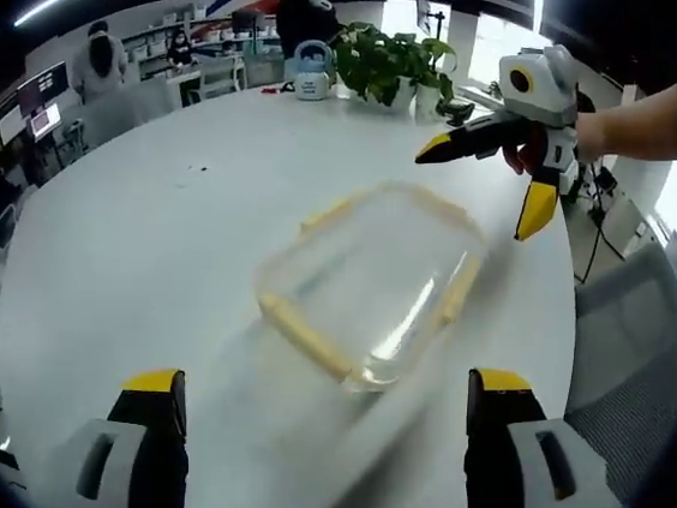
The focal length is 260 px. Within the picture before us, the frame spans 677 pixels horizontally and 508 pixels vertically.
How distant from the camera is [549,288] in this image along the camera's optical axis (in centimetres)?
24.9

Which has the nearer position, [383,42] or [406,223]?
[406,223]

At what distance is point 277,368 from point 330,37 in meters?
0.828

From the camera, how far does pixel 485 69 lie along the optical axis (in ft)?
11.361

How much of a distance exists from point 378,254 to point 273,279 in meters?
0.111

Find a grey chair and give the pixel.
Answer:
[631, 348]

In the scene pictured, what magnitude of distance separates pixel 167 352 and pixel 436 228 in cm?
32.1

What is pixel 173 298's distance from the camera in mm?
203

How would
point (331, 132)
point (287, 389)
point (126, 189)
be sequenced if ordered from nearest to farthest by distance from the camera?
point (287, 389) < point (126, 189) < point (331, 132)

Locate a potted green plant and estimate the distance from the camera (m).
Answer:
(391, 60), 0.511 m

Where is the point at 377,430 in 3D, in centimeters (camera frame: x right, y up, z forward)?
(2.7, -12.4, 14.6)

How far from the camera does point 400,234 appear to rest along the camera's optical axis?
0.290 metres

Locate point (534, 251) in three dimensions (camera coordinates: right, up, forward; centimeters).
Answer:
(29.5, 0.4, 29.9)

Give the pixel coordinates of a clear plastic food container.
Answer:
[373, 279]

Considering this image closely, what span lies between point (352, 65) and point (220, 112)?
41.4 centimetres

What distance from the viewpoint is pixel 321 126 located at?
527 millimetres

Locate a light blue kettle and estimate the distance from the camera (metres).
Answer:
[312,72], 0.657 metres

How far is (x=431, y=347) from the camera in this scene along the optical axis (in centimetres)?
19.5

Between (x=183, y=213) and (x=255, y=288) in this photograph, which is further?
(x=183, y=213)

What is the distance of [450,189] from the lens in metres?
0.382

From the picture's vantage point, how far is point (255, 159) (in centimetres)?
39.6

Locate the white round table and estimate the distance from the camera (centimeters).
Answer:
(151, 240), 25.0 centimeters
